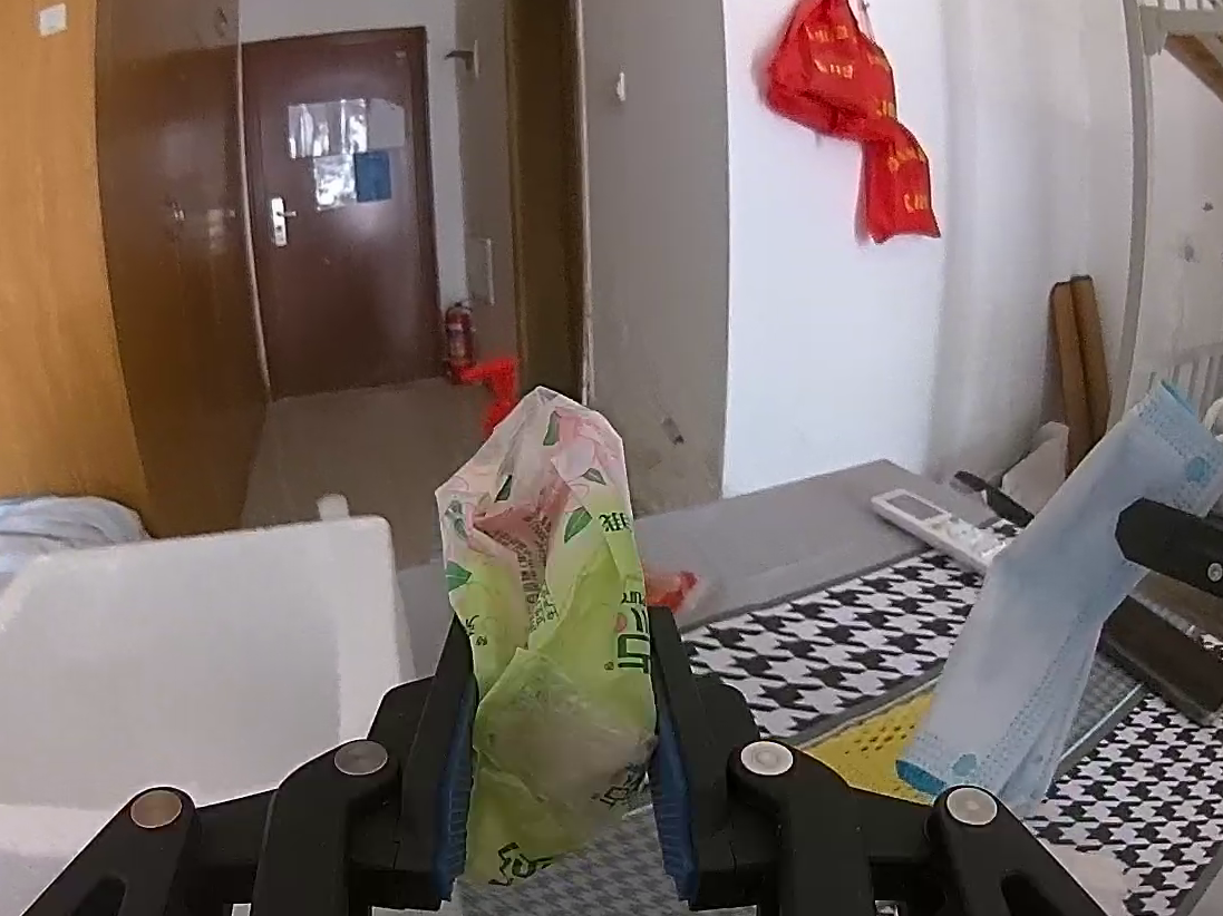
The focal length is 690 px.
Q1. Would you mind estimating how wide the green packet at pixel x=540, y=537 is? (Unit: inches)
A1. 1.1 in

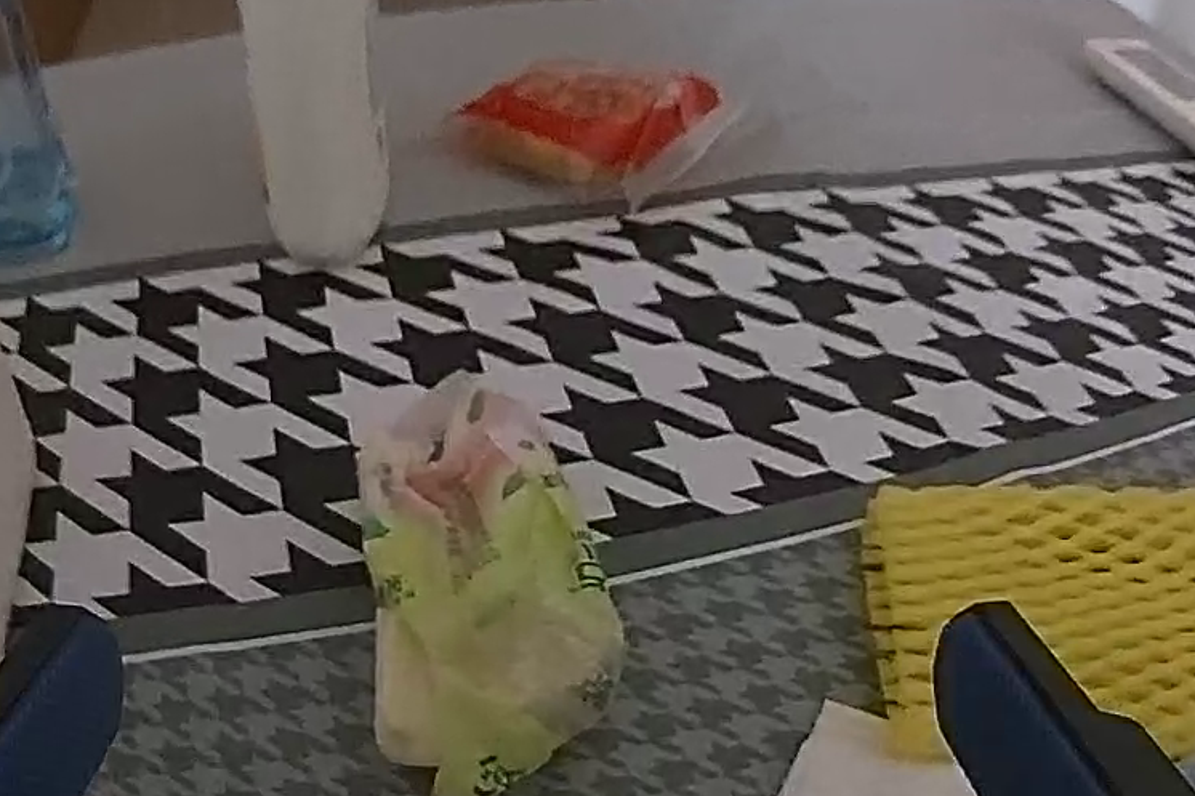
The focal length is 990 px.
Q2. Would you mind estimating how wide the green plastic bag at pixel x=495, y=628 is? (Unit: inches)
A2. 1.6 in

